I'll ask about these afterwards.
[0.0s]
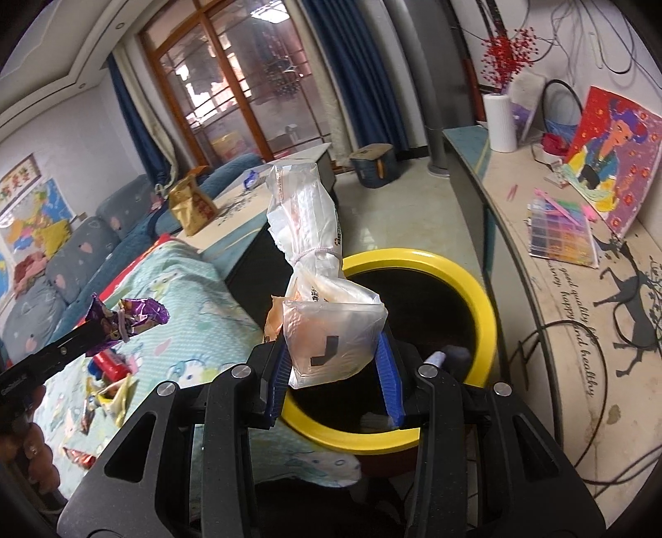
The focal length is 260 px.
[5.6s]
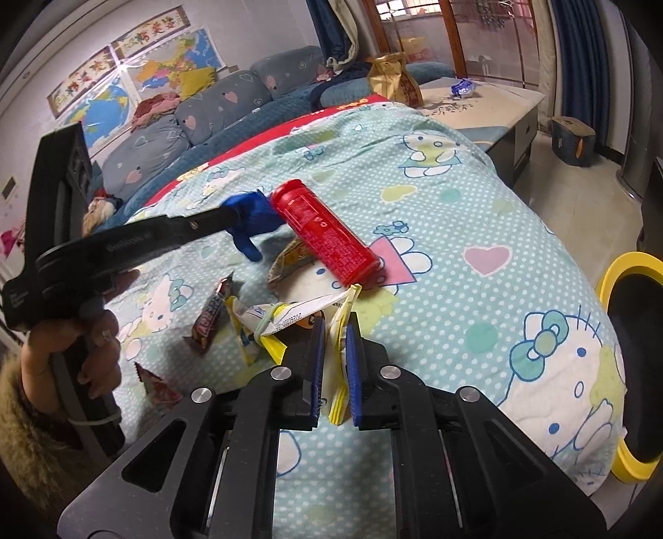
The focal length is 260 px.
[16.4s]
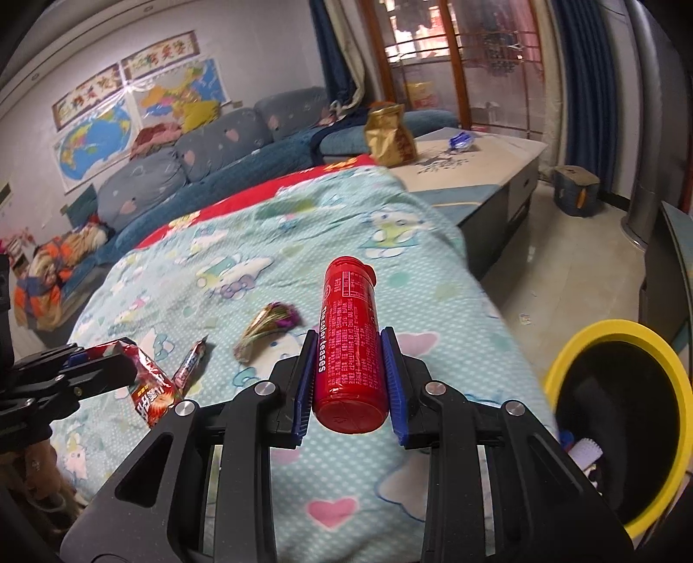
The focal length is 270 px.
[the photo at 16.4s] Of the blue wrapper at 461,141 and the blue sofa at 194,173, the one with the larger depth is the blue sofa.
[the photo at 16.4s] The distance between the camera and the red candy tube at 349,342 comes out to 99 mm.
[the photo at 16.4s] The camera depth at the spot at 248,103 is 2419 mm.
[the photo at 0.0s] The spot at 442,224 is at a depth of 1174 mm.
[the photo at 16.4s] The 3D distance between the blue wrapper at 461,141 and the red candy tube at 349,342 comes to 1217 mm.
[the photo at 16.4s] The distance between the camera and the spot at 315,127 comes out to 2354 mm.
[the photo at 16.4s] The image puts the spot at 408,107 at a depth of 2298 mm.
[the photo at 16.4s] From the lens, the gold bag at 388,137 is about 913 mm away.
